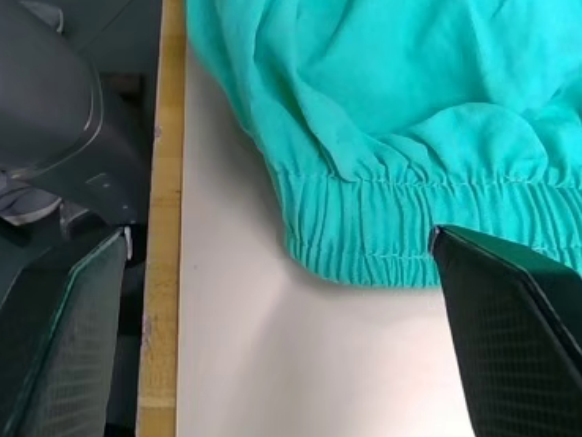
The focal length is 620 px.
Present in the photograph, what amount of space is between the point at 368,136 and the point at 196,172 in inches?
1.77

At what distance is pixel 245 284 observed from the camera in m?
0.15

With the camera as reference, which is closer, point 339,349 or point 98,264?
point 98,264

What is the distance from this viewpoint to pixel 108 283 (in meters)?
0.10

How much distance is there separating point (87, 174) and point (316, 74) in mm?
352

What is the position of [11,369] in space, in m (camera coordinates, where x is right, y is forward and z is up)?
(-0.029, 0.062, -0.016)

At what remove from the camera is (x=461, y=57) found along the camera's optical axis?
0.534ft

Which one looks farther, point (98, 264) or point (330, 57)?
point (330, 57)

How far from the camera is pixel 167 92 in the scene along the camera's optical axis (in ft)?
0.52

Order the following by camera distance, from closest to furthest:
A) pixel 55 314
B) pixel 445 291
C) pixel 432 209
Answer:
pixel 55 314
pixel 445 291
pixel 432 209

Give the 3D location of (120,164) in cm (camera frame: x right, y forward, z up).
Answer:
(-13.5, 47.8, 4.2)

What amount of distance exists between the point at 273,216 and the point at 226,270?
0.72 inches

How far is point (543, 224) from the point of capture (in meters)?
0.16

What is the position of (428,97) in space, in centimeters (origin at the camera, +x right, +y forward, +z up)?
(3.6, 16.2, 3.2)

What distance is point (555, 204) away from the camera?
0.525 ft

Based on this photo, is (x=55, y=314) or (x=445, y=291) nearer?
(x=55, y=314)

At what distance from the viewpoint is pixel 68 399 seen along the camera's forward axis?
0.07 metres

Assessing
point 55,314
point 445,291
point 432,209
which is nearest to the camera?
point 55,314

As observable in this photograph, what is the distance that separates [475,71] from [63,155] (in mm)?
345

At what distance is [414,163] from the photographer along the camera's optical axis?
0.511 ft

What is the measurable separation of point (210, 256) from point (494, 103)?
0.08m

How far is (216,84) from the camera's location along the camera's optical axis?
164mm
